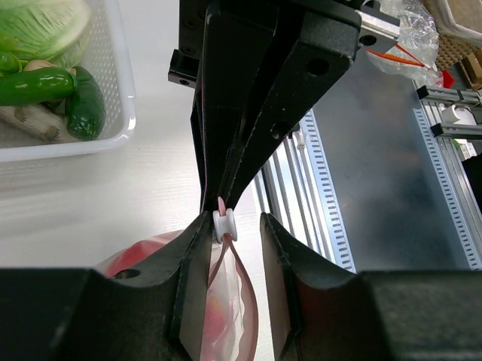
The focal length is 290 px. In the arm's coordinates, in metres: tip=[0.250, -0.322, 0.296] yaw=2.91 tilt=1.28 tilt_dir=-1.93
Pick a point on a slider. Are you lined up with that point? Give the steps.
Slider: pixel (225, 225)
Spot straight below the gripper: (158, 270)
Offset right in the picture ≈ -0.011 m, ignoring height (the point only appears right of the landing spot because of the viewpoint)
Offset up in the picture ≈ -0.006 m, ignoring height (the point only appears above the landing spot because of the viewpoint)
Picture right, in the arm's axes = (cos(yaw), sin(yaw)) = (cos(2.91), sin(2.91)) = (-0.973, 0.230)
Picture up, in the arm's axes = (-sin(yaw), cos(yaw)) = (-0.230, -0.973)
Move = offset right × picture right + offset up × picture up = -0.011 × (-0.973, 0.230) + (-0.006) × (-0.230, -0.973) = (0.012, 0.003) m
Goal = tip + move = (0.250, -0.322) + (0.012, 0.003) = (0.262, -0.319) m
Distance to move = √(0.012² + 0.003²) = 0.012 m
Lined up (within 0.02 m)? 0.012 < 0.02, so yes
